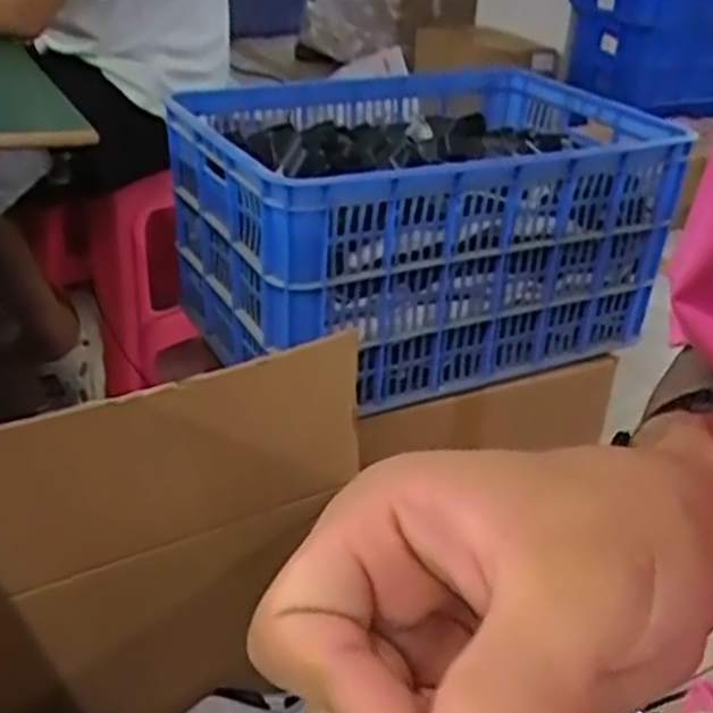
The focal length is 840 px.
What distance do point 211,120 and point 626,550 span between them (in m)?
0.951

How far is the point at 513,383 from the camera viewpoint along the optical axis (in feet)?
3.460

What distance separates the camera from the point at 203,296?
1097 millimetres

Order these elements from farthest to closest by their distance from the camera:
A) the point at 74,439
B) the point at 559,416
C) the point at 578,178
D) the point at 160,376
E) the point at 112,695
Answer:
the point at 160,376, the point at 559,416, the point at 578,178, the point at 112,695, the point at 74,439

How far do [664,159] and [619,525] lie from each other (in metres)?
0.950

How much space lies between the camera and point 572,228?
3.306 feet

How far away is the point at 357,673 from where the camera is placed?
16.5cm

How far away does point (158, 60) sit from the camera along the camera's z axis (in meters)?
1.354

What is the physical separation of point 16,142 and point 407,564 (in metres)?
0.783

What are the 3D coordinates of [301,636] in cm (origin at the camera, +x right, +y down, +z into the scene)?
(-1.1, 5.7, 17.3)

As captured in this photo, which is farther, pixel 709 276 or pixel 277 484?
pixel 277 484

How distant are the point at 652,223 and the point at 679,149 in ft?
0.314

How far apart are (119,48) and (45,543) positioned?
0.904m

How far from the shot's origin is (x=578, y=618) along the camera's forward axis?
6.32 inches

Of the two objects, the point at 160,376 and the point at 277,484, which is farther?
the point at 160,376

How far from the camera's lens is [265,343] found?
3.023ft

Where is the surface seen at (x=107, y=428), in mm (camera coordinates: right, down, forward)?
(-209, 60, 710)

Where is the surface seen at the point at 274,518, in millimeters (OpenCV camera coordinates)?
(-82, 161, 842)

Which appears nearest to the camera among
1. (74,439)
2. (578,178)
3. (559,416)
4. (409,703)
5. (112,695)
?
(409,703)

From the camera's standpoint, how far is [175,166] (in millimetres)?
1031

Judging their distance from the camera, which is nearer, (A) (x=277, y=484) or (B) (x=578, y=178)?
(A) (x=277, y=484)

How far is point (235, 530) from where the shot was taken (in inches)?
32.57

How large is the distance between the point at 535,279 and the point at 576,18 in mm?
2003
